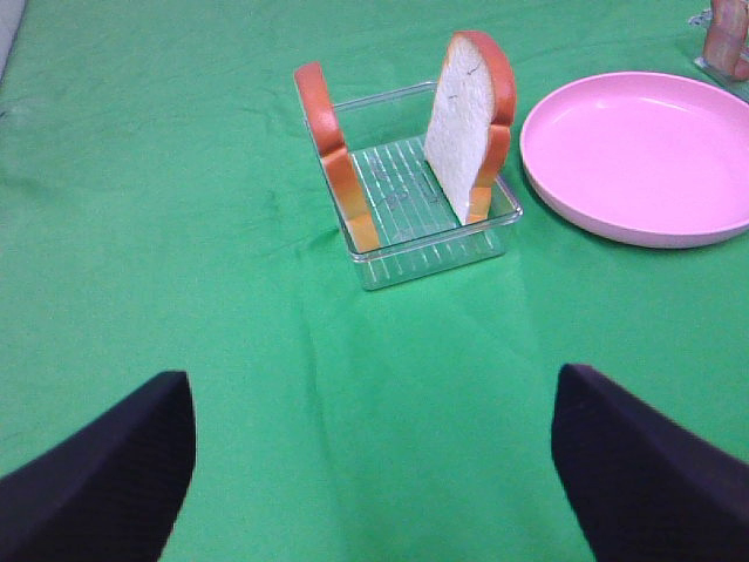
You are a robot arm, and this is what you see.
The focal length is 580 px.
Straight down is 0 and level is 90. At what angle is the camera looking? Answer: approximately 39 degrees
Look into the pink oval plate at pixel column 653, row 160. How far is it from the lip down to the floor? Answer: approximately 24 millimetres
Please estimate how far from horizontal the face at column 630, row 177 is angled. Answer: approximately 1 degree
